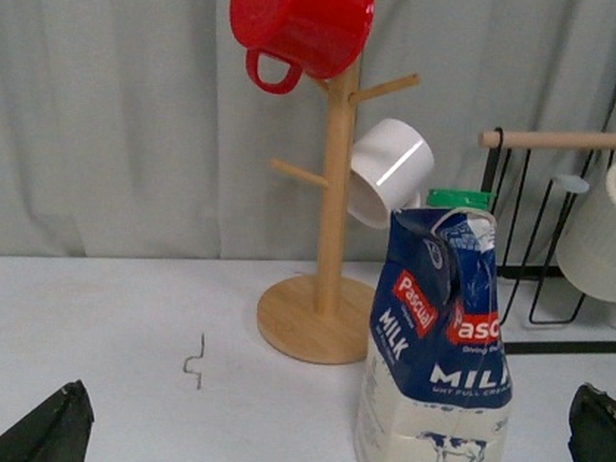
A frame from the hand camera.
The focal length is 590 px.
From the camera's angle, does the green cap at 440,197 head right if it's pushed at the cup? no
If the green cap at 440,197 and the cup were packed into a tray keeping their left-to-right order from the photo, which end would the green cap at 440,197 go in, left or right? right
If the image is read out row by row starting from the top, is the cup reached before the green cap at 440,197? yes
